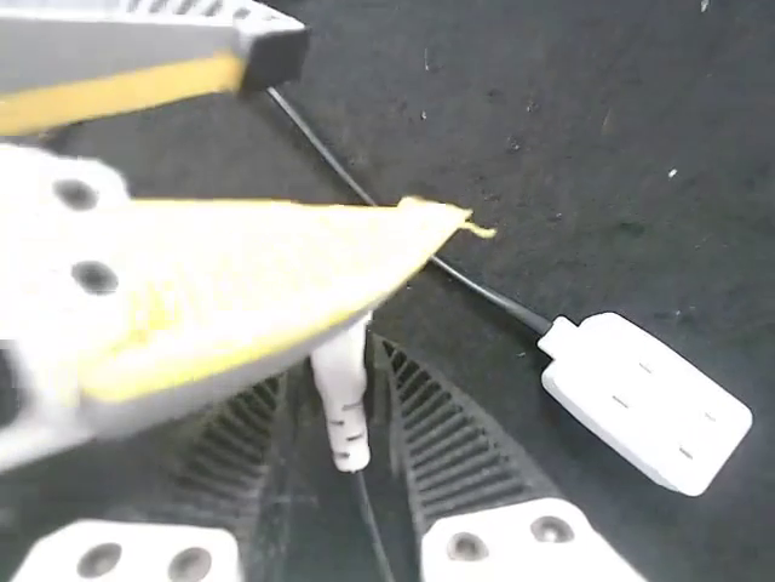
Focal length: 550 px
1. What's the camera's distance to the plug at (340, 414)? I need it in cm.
approximately 11.7 cm
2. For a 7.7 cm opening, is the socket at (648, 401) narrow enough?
yes
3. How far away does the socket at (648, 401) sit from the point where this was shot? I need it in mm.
approximately 149 mm
